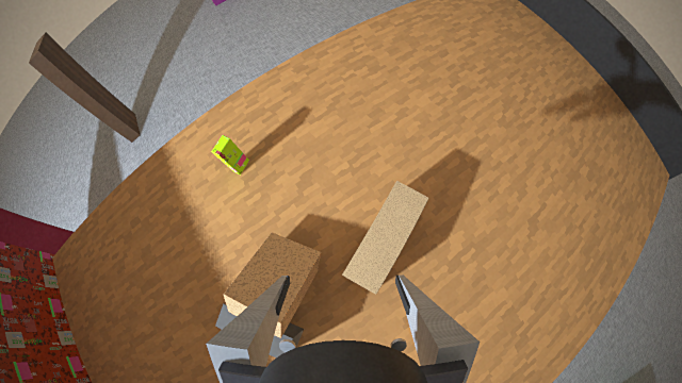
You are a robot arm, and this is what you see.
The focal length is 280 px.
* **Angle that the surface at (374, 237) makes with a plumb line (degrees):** 90
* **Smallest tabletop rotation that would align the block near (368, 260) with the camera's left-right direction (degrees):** 59
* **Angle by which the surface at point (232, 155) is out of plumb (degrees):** 0
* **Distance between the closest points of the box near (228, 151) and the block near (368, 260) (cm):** 23.9
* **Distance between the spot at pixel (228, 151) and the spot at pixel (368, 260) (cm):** 26.0
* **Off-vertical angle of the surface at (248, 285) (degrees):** 52
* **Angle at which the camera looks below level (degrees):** 72
